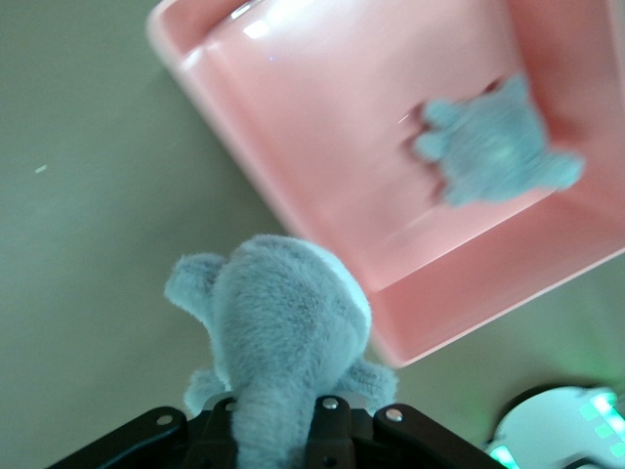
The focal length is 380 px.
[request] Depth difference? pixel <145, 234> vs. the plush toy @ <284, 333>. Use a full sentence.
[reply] Seen from the camera, pixel <145, 234> lies further off than the plush toy @ <284, 333> by about 21.9 cm.
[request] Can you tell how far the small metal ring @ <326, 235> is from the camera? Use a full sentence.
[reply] I can't spot any small metal ring.
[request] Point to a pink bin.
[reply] <294, 187>
